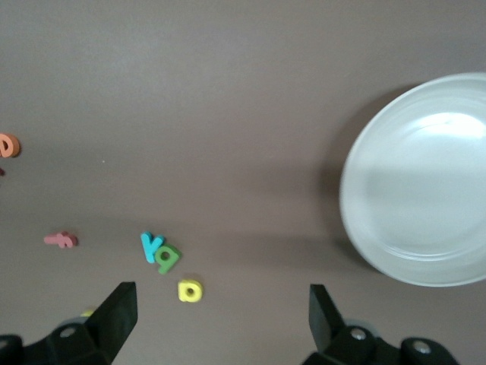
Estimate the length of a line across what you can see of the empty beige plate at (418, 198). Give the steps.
Real size ≈ 18.8 cm
Edge pixels: (412, 88), (412, 284)
Apparent size = 284 − 88 = 196 px
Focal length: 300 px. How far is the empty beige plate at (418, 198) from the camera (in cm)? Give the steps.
Depth = focal length × real size / apparent size = 300 × 18.8 / 196 = 28.8 cm
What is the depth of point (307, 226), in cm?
31.0
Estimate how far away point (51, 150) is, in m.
0.312
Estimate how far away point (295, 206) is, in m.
0.306
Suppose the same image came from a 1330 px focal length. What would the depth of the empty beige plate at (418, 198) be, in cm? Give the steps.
Depth = focal length × real size / apparent size = 1330 × 18.8 / 196 = 127.6 cm
